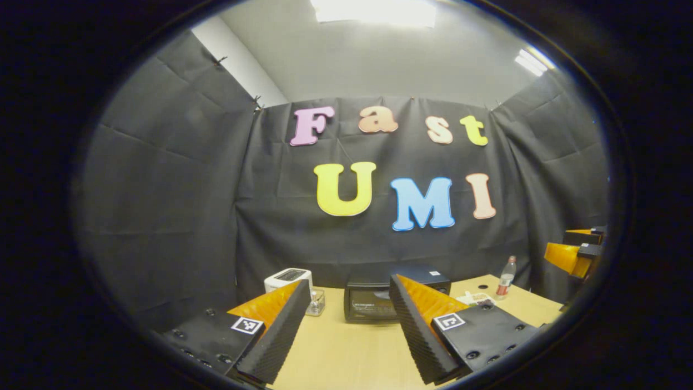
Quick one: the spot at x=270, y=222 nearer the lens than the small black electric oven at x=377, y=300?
no
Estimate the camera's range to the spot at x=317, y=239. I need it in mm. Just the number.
925
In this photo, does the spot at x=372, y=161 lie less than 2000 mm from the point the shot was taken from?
yes
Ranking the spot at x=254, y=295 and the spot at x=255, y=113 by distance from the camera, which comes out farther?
spot at x=255, y=113
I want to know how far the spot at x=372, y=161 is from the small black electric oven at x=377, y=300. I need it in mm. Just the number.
824
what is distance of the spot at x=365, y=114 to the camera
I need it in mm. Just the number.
1120
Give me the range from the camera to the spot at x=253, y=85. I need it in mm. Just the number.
1367
